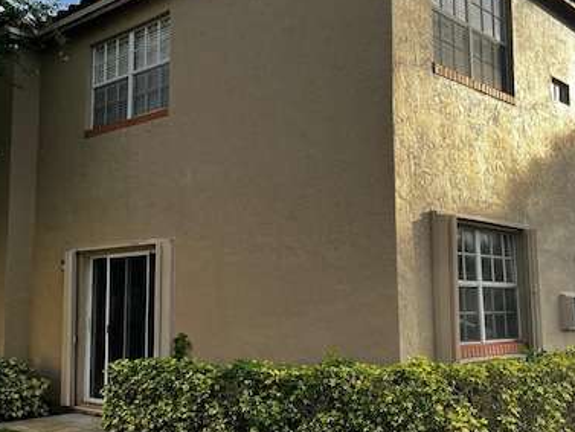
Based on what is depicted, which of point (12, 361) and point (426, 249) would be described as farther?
point (12, 361)

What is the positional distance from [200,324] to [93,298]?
2384 mm

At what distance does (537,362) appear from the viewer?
7.19m

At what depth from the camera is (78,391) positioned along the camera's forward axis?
10.2 metres

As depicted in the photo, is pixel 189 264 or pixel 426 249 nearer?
pixel 426 249

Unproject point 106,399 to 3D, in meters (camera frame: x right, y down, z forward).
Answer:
(-2.02, 2.03, 8.19)

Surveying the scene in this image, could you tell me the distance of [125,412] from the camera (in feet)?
25.6

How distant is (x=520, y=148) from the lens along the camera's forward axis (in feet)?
30.1

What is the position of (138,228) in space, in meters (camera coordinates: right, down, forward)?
(-1.96, 0.16, 9.63)

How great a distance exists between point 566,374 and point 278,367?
2.76 m

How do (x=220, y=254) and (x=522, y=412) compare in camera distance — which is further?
(x=220, y=254)

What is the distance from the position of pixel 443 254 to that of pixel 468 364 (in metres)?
1.08

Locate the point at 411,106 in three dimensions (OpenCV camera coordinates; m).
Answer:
(1.25, -1.11, 7.43)

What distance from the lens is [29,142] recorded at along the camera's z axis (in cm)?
1134

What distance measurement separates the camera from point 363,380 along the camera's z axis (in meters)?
6.34

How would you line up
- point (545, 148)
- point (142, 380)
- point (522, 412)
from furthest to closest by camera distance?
point (545, 148), point (142, 380), point (522, 412)

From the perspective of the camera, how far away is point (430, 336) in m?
7.24

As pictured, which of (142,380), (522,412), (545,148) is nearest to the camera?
(522,412)

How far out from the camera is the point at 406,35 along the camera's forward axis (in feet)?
24.6

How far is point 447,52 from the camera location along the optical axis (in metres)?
8.31

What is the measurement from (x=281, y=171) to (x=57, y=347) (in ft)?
15.7

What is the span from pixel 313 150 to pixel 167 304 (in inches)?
109

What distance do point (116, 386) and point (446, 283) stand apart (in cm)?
373
